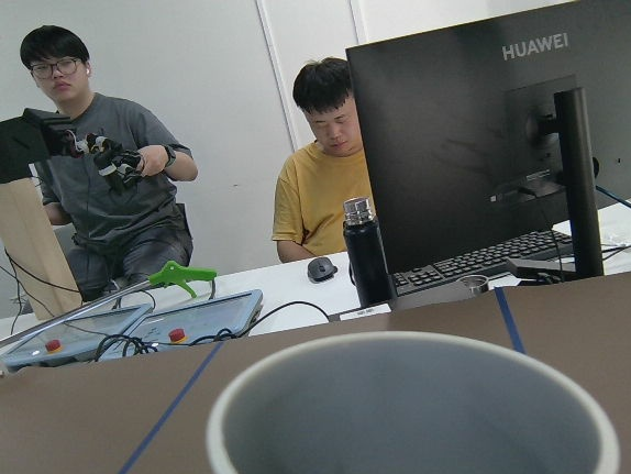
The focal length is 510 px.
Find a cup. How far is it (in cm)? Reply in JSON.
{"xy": [369, 429], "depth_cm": 15.2}
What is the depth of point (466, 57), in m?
0.680
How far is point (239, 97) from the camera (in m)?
2.474
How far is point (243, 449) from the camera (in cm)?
12.4
